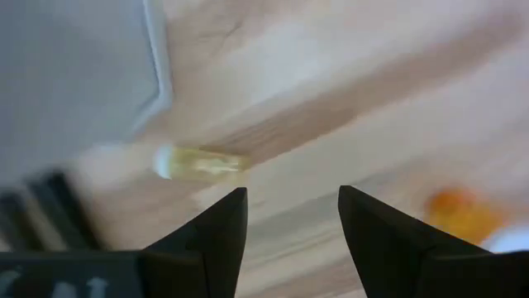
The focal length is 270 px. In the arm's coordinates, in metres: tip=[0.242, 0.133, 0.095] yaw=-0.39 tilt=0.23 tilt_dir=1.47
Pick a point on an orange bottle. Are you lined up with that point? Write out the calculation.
Orange bottle: at (463, 213)
Going straight down, the gripper lands at: (289, 158)
Gap right in the picture: about 0.137 m
Gap up in the picture: about -0.042 m
Picture right, in the arm's axes = (cos(yaw), sin(yaw)) = (cos(-0.39), sin(-0.39)) = (0.925, -0.380)
Picture up, in the arm's axes = (-sin(yaw), cos(yaw)) = (0.380, 0.925)
Move = gap right * picture right + gap up * picture up = 0.137 * (0.925, -0.380) + (-0.042) * (0.380, 0.925) = (0.111, -0.091) m
Target = tip + move = (0.242, 0.133) + (0.111, -0.091) = (0.353, 0.042) m
Length of the move = sqrt(0.111^2 + (-0.091)^2) = 0.144 m
Lined up (within 0.02 m)? 0.144 >= 0.02, so no
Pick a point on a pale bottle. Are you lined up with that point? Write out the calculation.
Pale bottle: at (198, 162)
Going straight down, the gripper lands at: (289, 158)
Gap right in the picture: about -0.076 m
Gap up in the picture: about -0.005 m
Picture right, in the arm's axes = (cos(yaw), sin(yaw)) = (cos(-0.39), sin(-0.39)) = (0.925, -0.380)
Picture up, in the arm's axes = (-sin(yaw), cos(yaw)) = (0.380, 0.925)
Move = gap right * picture right + gap up * picture up = -0.076 * (0.925, -0.380) + (-0.005) * (0.380, 0.925) = (-0.072, 0.024) m
Target = tip + move = (0.242, 0.133) + (-0.072, 0.024) = (0.170, 0.157) m
Length of the move = sqrt((-0.072)^2 + 0.024^2) = 0.076 m
Lined up (within 0.02 m)? 0.076 >= 0.02, so no
